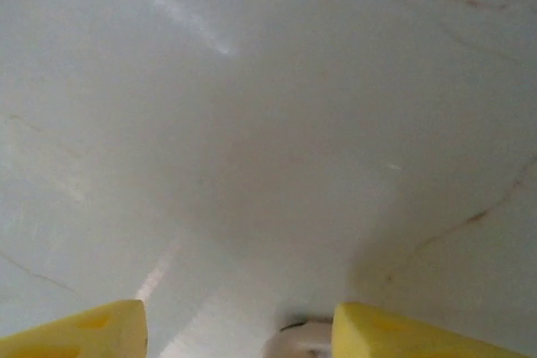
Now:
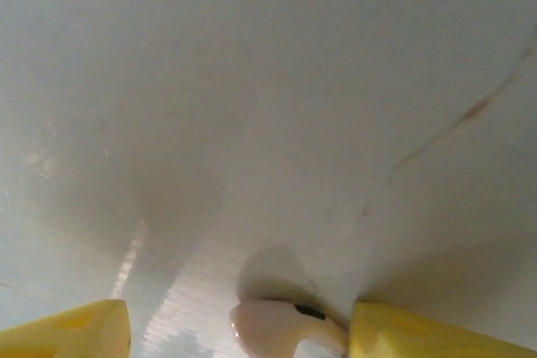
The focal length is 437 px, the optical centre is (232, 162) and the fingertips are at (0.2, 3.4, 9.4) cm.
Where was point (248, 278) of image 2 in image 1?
[276, 314]
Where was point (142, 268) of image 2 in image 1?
[176, 281]
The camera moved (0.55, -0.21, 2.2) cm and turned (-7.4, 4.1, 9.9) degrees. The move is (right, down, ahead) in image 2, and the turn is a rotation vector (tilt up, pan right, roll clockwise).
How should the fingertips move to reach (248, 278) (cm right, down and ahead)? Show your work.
Same point in image 1: (276, 314)
Lens distortion: small
With the camera's turn undone = (276, 314) rotated by (7.4, -4.1, -9.9) degrees = (263, 246)
Shift in y = 246 - 278 = -32 px
Pixels from centre = 246 - 162 = 84 px
Depth = (focal length * move down - pixels from centre * move ahead) / shift = (437 * (-0.21) - 84 * 2.2) / (-32) = (-91.77 - 184.8) / (-32) = -276.57 / (-32) = 8.6 cm
Right of the camera = (x - centre x) * depth / focal length = (248 - 232) * 8.6 / 437 = 0.3 cm
Down from the camera = (y - centre y) * depth / focal length = (278 - 162) * 8.6 / 437 = 2.3 cm
From the fingertips = (right, down, depth) - fingertips = (0.3, 2.3, 8.6) - (0.2, 3.4, 9.4) = (0.1, -1.1, -0.8) cm
Between the fingers? maybe
